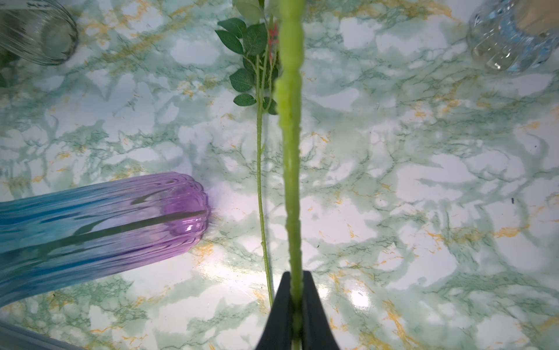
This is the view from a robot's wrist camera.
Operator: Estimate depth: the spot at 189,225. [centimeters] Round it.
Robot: about 24 centimeters
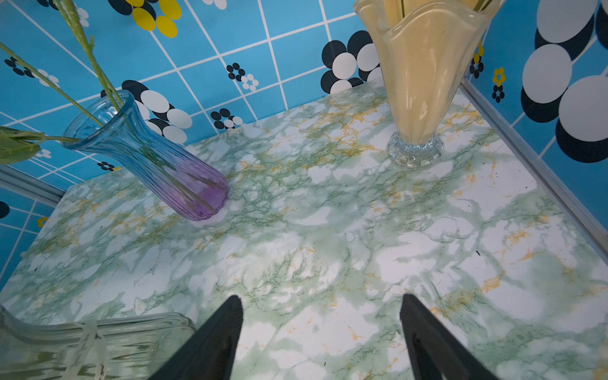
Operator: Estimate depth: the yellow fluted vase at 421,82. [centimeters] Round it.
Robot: about 24 centimeters
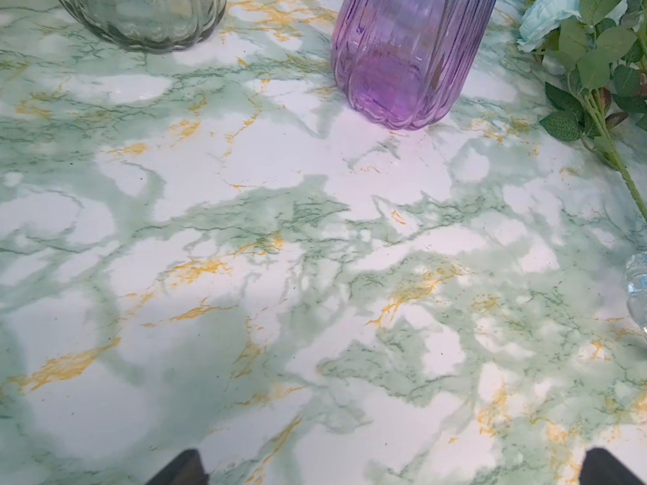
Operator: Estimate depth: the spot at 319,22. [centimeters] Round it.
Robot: about 35 centimeters
